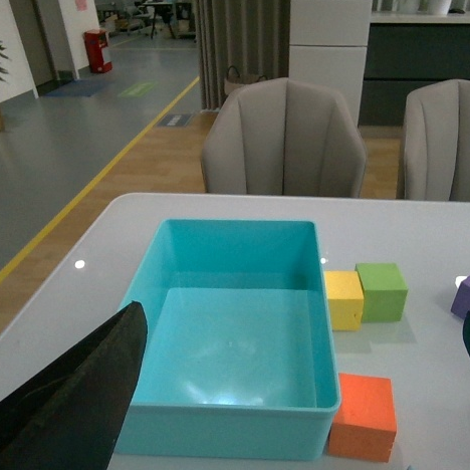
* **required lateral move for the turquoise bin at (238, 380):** left
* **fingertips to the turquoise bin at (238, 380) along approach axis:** 26 centimeters
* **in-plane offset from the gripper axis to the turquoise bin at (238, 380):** 4 centimeters to the left / 33 centimeters down
